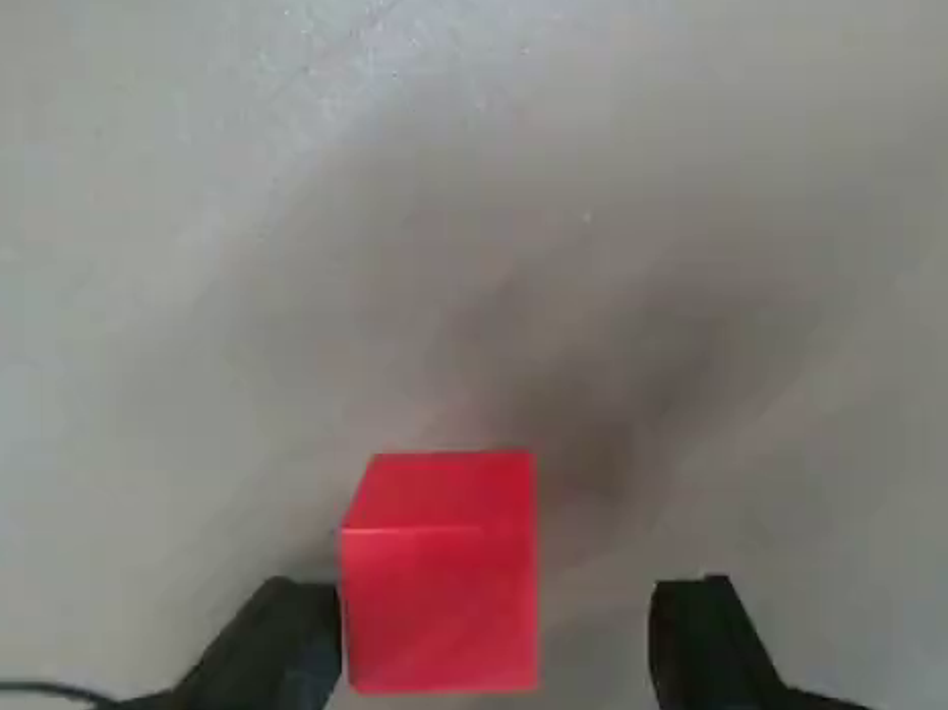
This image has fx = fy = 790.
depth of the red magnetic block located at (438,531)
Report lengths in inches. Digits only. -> 5.4
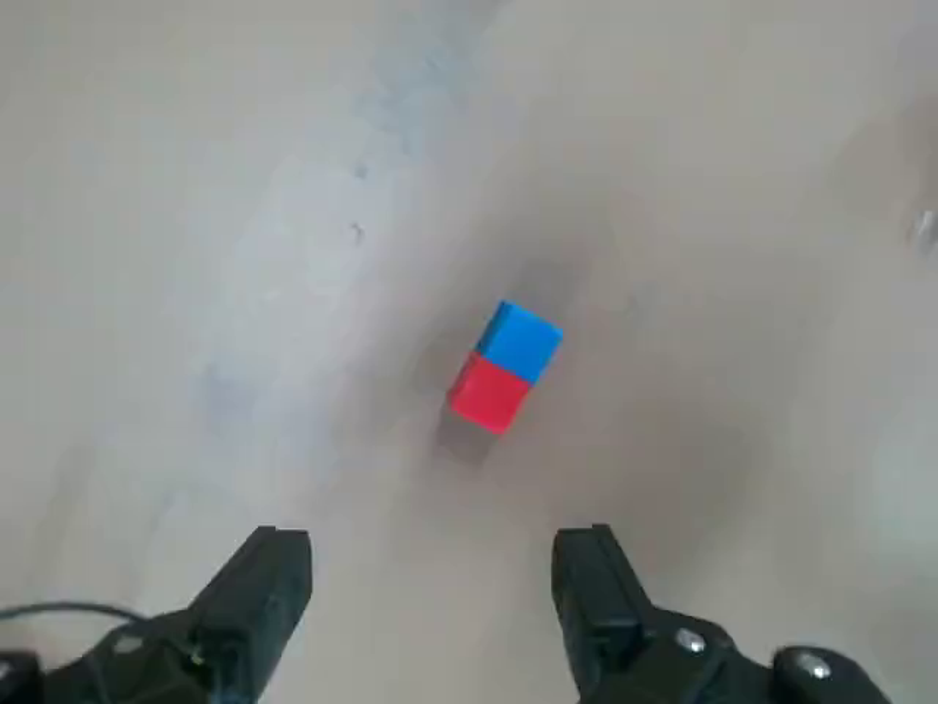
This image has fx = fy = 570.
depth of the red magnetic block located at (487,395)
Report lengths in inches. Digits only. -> 12.6
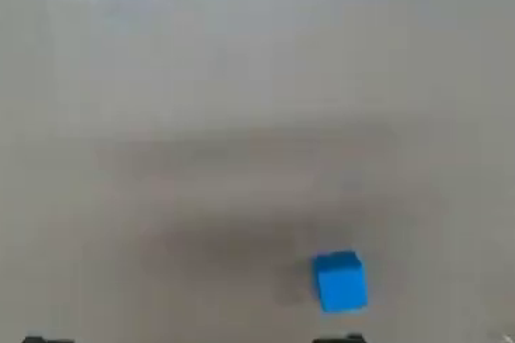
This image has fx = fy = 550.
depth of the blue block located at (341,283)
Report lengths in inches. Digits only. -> 16.6
